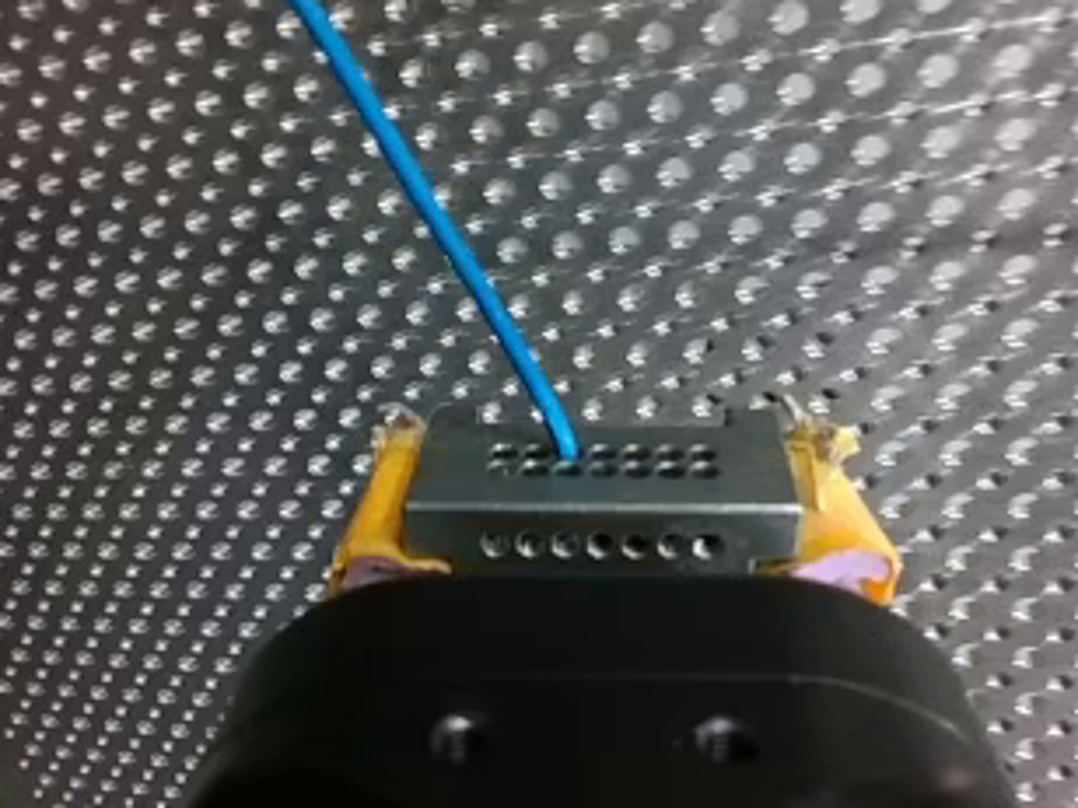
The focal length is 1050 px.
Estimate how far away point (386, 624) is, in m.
0.085
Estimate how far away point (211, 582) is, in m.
0.460
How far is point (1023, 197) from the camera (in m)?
0.303
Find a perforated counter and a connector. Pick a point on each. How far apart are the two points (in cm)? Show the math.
Perforated counter: at (999, 232), depth ≈ 30.9 cm
Connector: at (596, 515), depth ≈ 12.0 cm
Difference across the image ≈ 13.4 cm
Depth difference = 30.9 - 12.0 = 18.9 cm
Total distance = √(difference across the image² + depth difference²) = √(13.4² + 18.9²) = 23.2 cm
